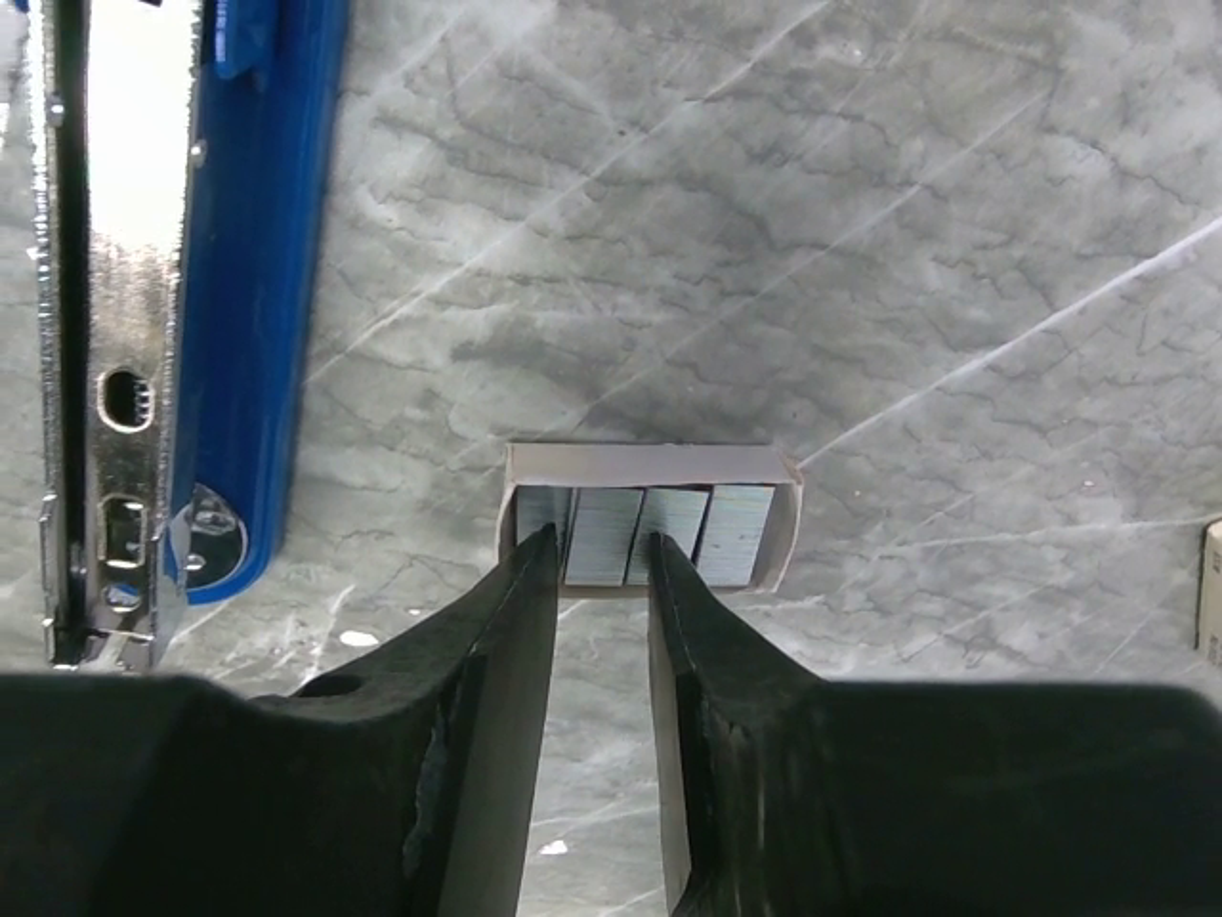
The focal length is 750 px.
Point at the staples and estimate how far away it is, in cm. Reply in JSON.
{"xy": [606, 533], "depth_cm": 15.2}
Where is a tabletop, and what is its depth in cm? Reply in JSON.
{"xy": [860, 230], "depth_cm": 13.1}
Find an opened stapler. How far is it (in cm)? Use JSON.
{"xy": [270, 287], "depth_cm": 11.6}
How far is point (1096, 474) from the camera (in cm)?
17.1
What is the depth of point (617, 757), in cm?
20.9
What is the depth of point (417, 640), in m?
0.090
